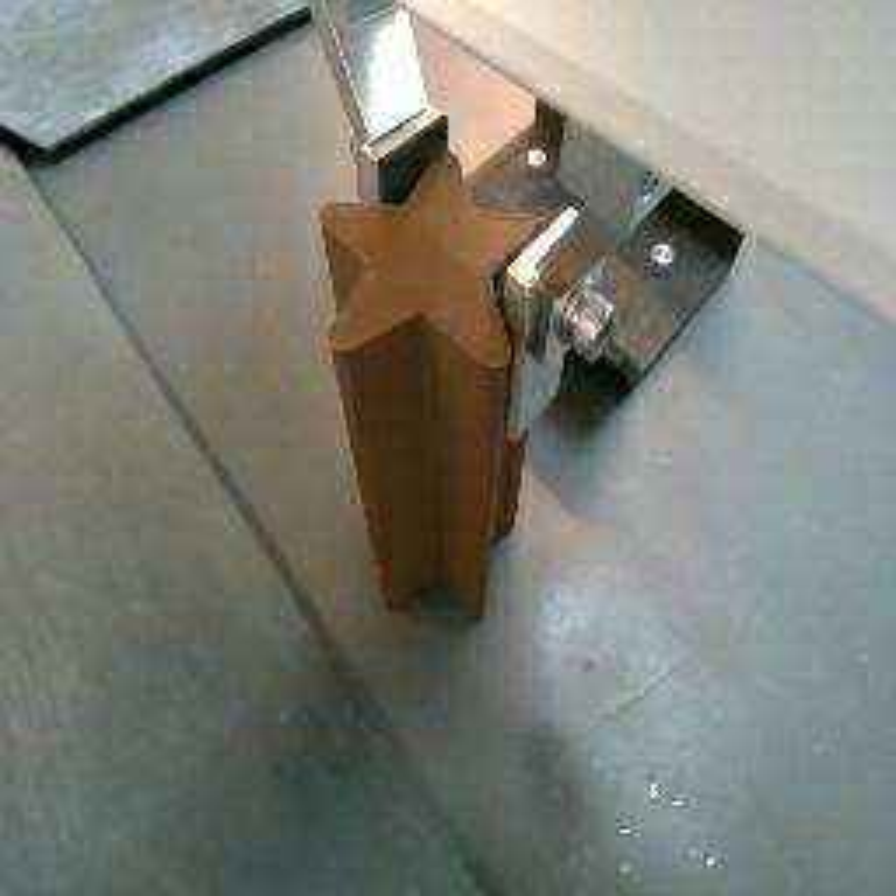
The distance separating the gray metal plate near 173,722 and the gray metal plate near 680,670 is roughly 15.2 cm.
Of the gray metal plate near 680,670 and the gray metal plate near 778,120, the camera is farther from the gray metal plate near 680,670.
